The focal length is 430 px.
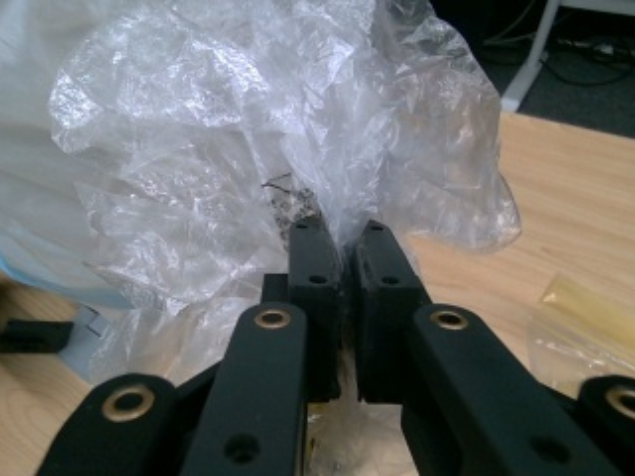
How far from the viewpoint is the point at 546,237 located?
346 millimetres

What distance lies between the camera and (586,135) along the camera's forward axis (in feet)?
1.389

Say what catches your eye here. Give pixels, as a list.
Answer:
- crumpled clear plastic bag (278,139)

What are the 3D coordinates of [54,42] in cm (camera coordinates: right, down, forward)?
(-7.0, -5.2, 11.2)

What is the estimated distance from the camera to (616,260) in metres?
0.327

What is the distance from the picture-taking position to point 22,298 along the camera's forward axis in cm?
33.6

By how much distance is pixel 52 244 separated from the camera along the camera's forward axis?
0.170 metres

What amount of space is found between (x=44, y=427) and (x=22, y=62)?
25.0 cm

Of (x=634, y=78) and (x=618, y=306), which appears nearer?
(x=618, y=306)

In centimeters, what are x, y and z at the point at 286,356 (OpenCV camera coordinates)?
(-0.4, 1.7, 6.1)

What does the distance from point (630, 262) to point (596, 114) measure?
1396mm

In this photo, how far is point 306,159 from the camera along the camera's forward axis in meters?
0.105

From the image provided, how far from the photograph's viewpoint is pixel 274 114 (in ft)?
0.362

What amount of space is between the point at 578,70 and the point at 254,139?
191.2 centimetres

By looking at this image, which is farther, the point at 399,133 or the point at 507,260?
the point at 507,260

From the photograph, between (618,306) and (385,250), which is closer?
(385,250)

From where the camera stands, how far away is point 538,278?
0.321 m
